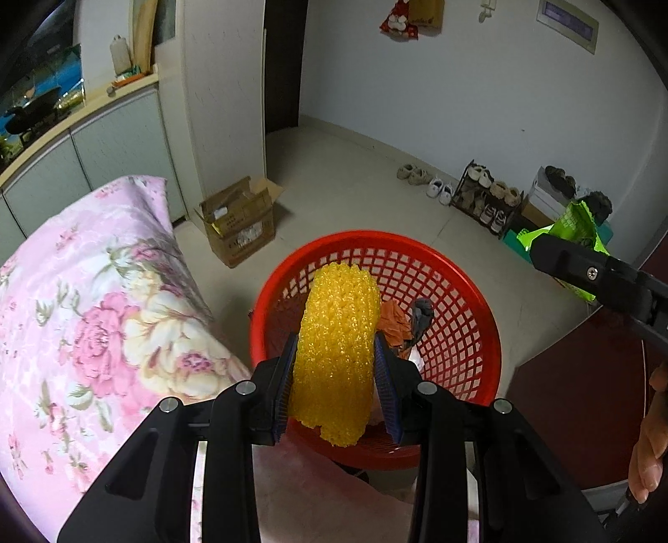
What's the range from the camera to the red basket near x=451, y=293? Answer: around 0.238 m
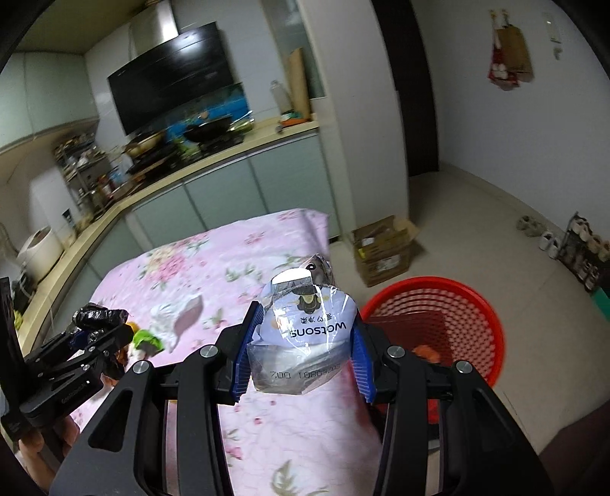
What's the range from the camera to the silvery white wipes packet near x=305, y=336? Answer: around 0.092 m
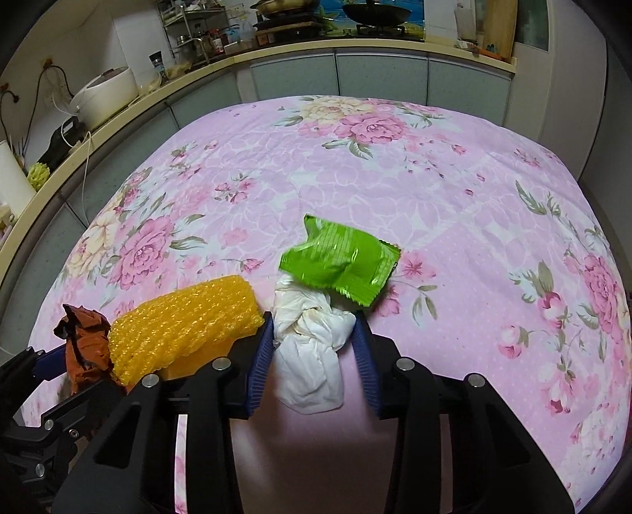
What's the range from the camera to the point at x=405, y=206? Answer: around 0.165 m
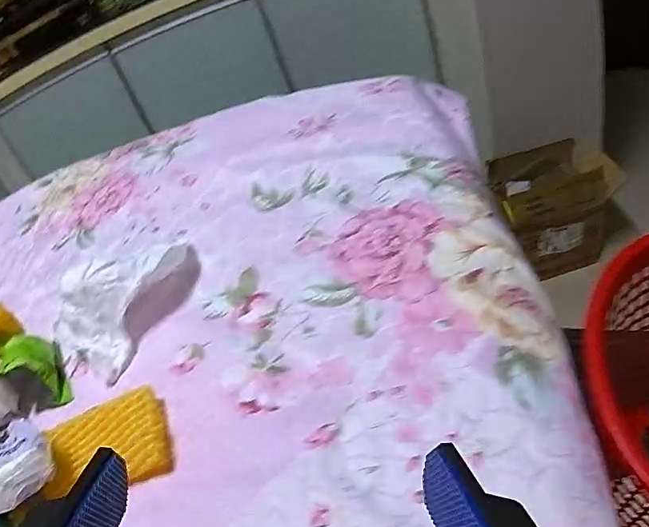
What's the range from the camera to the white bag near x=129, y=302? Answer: around 0.276 m
